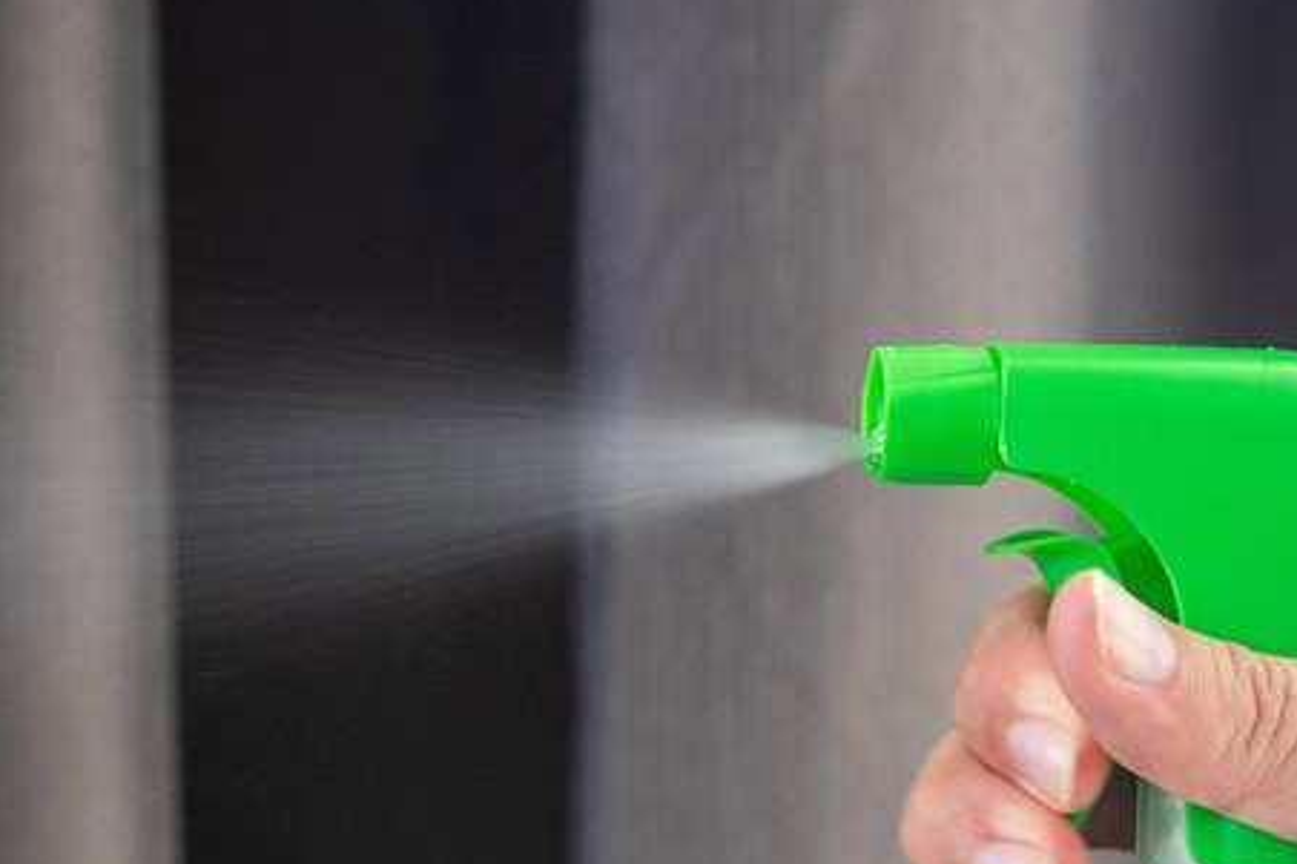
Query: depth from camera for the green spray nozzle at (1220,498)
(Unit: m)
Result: 0.463 m
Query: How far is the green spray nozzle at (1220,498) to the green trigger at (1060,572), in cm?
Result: 3.5 cm
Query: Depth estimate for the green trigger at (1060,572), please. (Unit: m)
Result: 0.492 m
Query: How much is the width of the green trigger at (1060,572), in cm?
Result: 1.7 cm
